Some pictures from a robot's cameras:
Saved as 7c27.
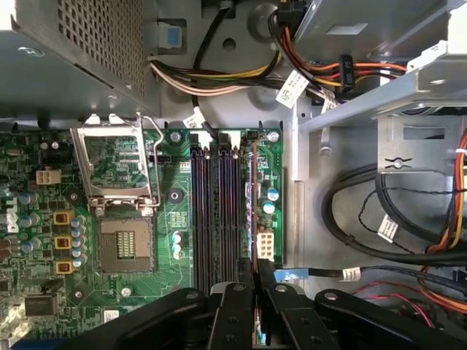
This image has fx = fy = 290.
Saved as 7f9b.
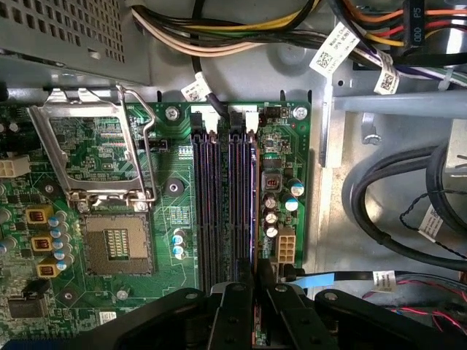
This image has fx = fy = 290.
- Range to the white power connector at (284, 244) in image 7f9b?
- Depth: 7 in.
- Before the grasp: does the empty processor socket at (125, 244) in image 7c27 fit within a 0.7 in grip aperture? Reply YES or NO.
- NO
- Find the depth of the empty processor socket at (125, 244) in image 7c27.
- Somewhere near 9 in.
